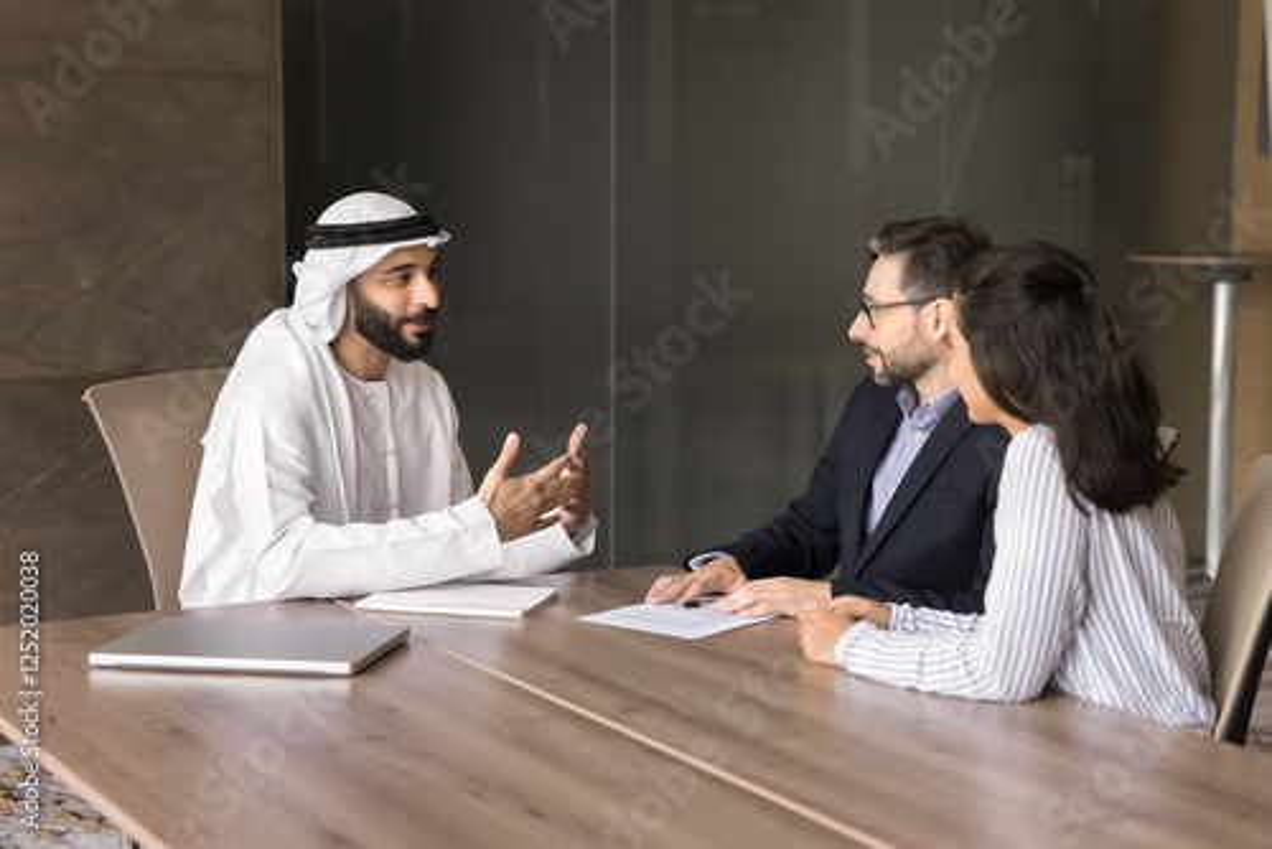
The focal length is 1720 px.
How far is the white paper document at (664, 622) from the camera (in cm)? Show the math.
Endpoints: (579, 618), (773, 618)
Real size: about 33.1 cm
Apparent size = 773 - 579 = 194 px
Distance from the camera = focal length * real size / apparent size = 1720 * 33.1 / 194 = 293.5 cm
